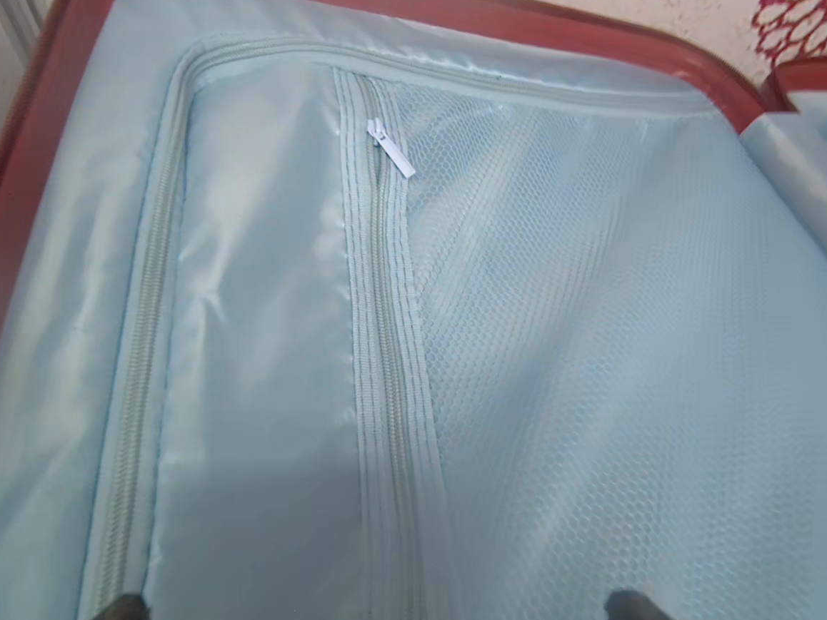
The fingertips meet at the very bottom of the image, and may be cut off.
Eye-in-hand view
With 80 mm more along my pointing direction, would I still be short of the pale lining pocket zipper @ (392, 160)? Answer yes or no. Yes
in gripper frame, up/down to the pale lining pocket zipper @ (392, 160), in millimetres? A correction of 61 mm up.
